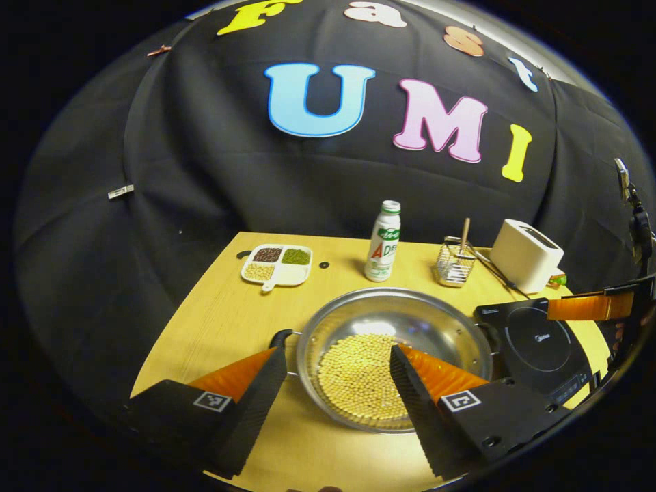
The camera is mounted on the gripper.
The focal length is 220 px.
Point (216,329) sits 331 millimeters from the camera.
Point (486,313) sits 324 millimeters from the camera.
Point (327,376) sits 269 millimeters from the camera.
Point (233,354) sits 291 millimeters from the camera.
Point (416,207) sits 719 millimeters from the camera.
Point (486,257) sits 618 millimeters from the camera.
